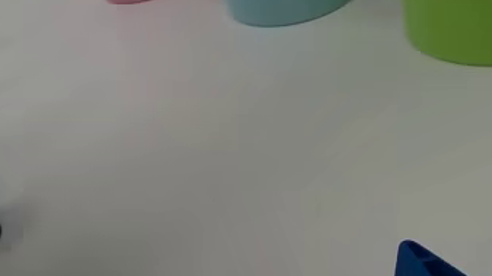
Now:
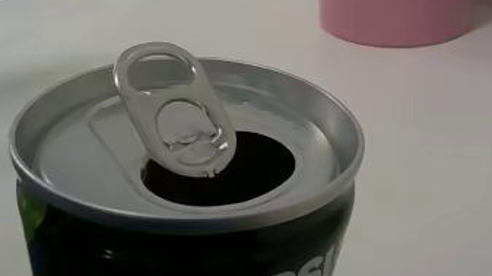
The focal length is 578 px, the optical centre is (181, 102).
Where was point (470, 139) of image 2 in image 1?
[180, 44]
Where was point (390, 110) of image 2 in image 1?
[139, 40]
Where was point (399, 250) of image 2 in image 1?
[126, 110]
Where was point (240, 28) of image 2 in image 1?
[52, 14]
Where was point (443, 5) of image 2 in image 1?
out of view
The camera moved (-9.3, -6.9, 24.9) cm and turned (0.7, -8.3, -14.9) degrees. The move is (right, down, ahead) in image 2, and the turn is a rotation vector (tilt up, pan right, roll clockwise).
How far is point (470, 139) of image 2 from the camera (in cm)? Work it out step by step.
In image 1: (180, 44)
Lens distortion: small
Corrected for the turn = (180, 44) rotated by (-0.7, 8.3, 14.9) degrees = (278, 63)
Shift in x = 278 - 470 = -192 px
Pixels from centre = 278 - 181 = 97 px
Depth = (focal length * move right - pixels from centre * move ahead) / shift = (578 * (-9.3) - 97 * 24.9) / (-192) = (-5375.4 - 2415.3) / (-192) = -7790.7 / (-192) = 40.6 cm
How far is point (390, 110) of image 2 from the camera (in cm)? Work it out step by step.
In image 1: (139, 40)
Lens distortion: small
Corrected for the turn = (139, 40) rotated by (-0.7, 8.3, 14.9) degrees = (238, 49)
Shift in x = 238 - 390 = -152 px
Pixels from centre = 238 - 181 = 57 px
Depth = (focal length * move right - pixels from centre * move ahead) / shift = (578 * (-9.3) - 57 * 24.9) / (-152) = (-5375.4 - 1419.3) / (-152) = -6794.7 / (-152) = 44.7 cm
